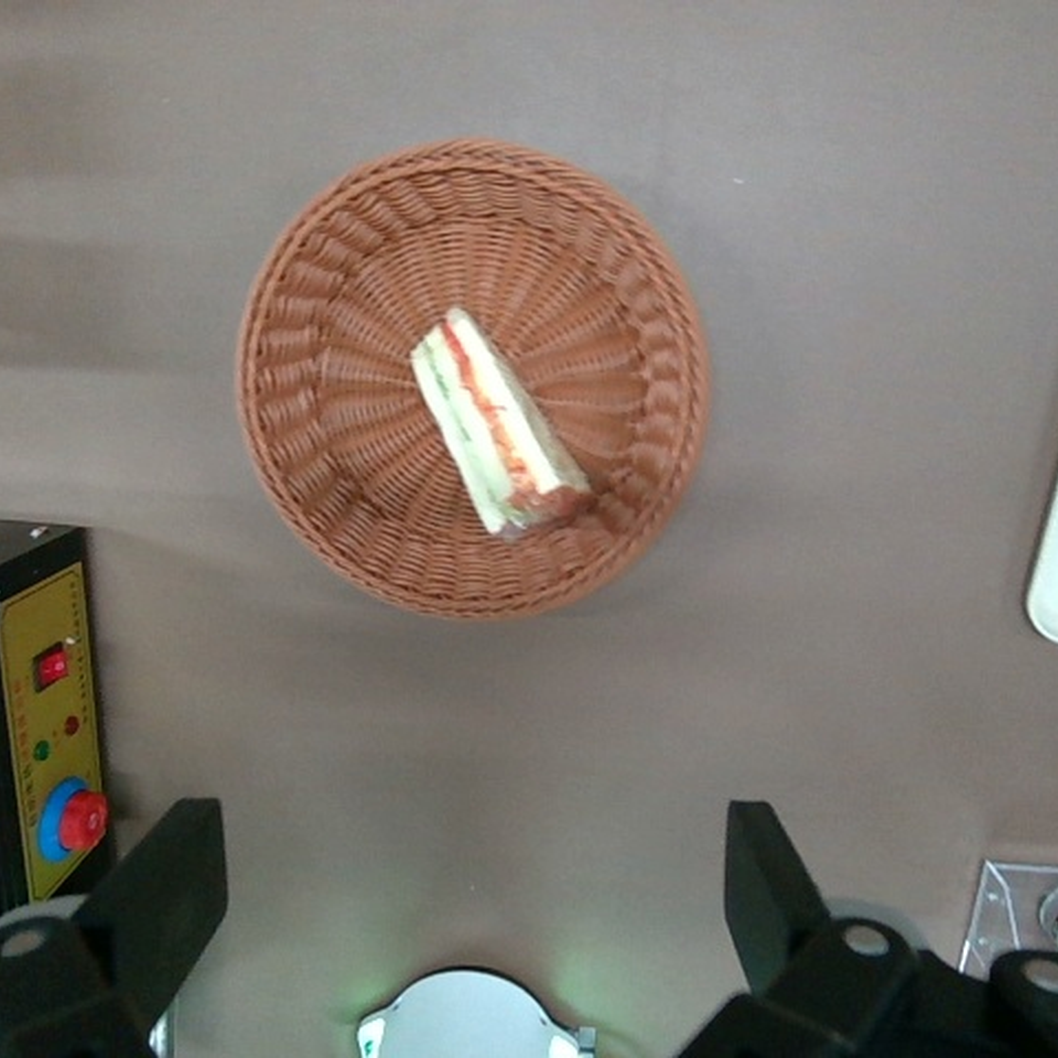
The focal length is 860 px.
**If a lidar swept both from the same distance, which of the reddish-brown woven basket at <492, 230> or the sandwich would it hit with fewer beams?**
the sandwich

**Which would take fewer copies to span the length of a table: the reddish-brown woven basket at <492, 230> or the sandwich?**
the reddish-brown woven basket

